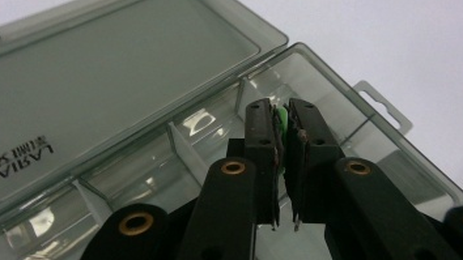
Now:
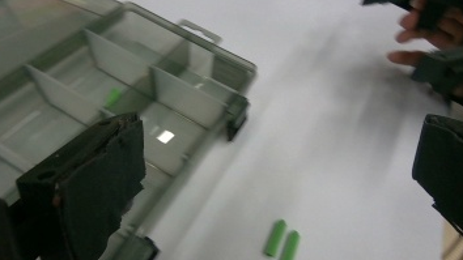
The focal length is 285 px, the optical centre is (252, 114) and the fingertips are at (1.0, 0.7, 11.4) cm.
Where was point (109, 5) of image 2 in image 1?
[270, 35]
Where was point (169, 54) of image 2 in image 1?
[346, 139]
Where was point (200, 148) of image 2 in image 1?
out of view
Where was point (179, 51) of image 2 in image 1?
[356, 136]
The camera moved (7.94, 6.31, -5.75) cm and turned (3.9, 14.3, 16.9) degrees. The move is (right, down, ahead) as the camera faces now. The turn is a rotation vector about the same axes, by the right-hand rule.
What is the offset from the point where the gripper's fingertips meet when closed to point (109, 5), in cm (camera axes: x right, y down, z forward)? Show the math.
Match in image 1: (270, 35)
Lens distortion: small
With the camera's turn undone = (270, 35) rotated by (-3.9, -14.3, -16.9) degrees = (178, 62)
Shift in x = 178 - 109 = 69 px
Pixels from centre = 178 - 252 = -74 px
Depth = (focal length * move right - pixels from centre * move ahead) / shift = (285 * 7.94 - (-74) * (-5.75)) / 69 = (2262.9 - 425.5) / 69 = 1837.4 / 69 = 26.6 cm
Right of the camera ≈ -13.6 cm
Down from the camera ≈ -10.2 cm
Offset = (right, down, depth) - fingertips = (-13.6, -10.2, 26.6) - (1.0, 0.7, 11.4) = (-14.6, -10.9, 15.2) cm
Would the fingertips close on that exact spot? no
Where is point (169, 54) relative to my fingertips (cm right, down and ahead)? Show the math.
Match in image 1: (346, 139)
Lens distortion: small
With the camera's turn undone = (346, 139) rotated by (-3.9, -14.3, -16.9) degrees = (279, 140)
Shift in x = 279 - 169 = 110 px
Pixels from centre = 279 - 252 = 27 px
Depth = (focal length * move right - pixels from centre * move ahead) / shift = (285 * 7.94 - 27 * (-5.75)) / 110 = (2262.9 - (-155.25)) / 110 = 2418.15 / 110 = 22.0 cm
Right of the camera = (x - centre x) * depth / focal length = (169 - 252) * 22.0 / 285 = -6.4 cm
Down from the camera = (y - centre y) * depth / focal length = (54 - 114) * 22.0 / 285 = -4.6 cm
Offset = (right, down, depth) - fingertips = (-6.4, -4.6, 22.0) - (1.0, 0.7, 11.4) = (-7.4, -5.3, 10.6) cm
Would the fingertips close on that exact spot? no
